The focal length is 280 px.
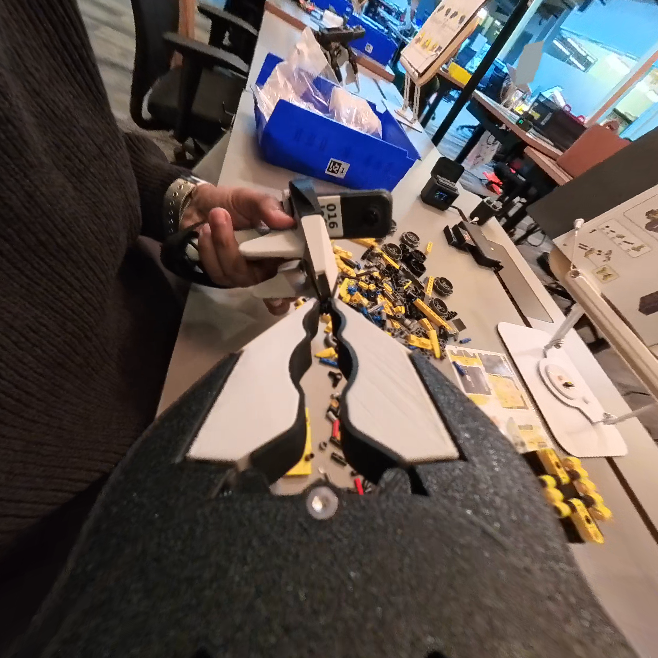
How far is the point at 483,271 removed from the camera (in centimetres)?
59.5

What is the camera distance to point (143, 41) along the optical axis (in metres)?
0.840

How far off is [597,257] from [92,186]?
0.541 meters

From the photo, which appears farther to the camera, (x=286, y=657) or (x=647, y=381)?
(x=647, y=381)

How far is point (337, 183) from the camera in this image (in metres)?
0.554

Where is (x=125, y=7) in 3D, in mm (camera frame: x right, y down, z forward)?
(-1812, -2873, 2464)

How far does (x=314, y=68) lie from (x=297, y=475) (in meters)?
0.711

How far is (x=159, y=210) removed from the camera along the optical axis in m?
0.265

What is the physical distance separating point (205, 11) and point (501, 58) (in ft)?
21.073

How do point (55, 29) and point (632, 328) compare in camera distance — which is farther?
point (632, 328)

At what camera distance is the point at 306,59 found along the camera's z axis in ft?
1.743

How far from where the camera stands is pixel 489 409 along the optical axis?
0.365 meters

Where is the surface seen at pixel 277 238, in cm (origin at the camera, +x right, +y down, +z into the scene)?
(-3.6, -6.3, 19.2)

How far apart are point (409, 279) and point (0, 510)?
47.1 centimetres

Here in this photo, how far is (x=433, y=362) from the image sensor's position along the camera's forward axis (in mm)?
375

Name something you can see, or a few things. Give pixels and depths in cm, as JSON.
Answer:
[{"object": "blue bin", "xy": [331, 153], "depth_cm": 49.5}, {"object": "grey table", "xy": [480, 295], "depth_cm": 53.2}, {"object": "printed leaflet", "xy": [484, 377], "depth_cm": 39.8}]

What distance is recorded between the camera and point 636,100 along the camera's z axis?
165.27 inches

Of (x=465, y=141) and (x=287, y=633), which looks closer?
(x=287, y=633)
